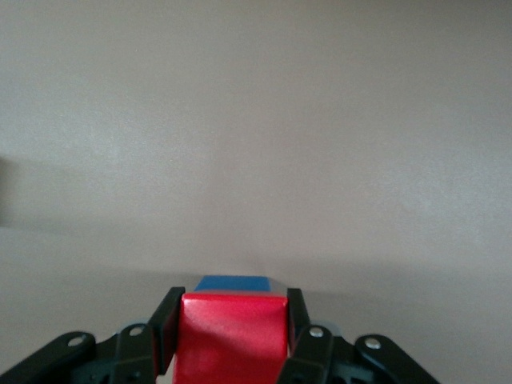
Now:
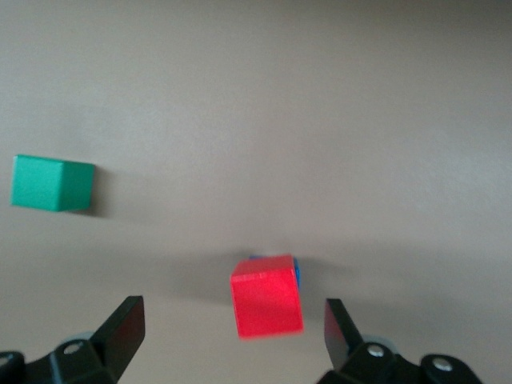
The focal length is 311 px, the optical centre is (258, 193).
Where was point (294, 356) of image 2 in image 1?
out of view
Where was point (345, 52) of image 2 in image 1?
[326, 11]
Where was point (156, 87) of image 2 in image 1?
[79, 48]
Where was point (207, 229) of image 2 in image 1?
[145, 238]
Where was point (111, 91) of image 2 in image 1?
[15, 51]
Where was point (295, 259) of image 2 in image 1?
[265, 278]
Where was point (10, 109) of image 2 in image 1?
out of view
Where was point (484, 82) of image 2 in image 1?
[496, 51]
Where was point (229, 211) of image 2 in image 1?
[175, 214]
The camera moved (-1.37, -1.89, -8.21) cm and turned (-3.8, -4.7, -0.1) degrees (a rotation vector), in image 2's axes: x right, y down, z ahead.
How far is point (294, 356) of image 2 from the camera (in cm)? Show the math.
Match in image 1: out of view, so can't triangulate
Depth ≈ 32.7 cm
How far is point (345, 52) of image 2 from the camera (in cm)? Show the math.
Match in image 1: (326, 11)
Lens distortion: small
Corrected for the turn = (326, 11) rotated by (3.8, 4.7, 0.1) degrees = (357, -22)
Disparity in y = -22 − 52 = -74 px
Pixels from centre = -22 − 193 = -215 px
Depth = (focal length × move down − pixels from centre × move ahead) ÷ disparity = (311 × (-1.89) − (-215) × (-8.21)) ÷ (-74) = (-587.79 − 1765.15) ÷ (-74) = -2352.94 ÷ (-74) = 31.8 cm
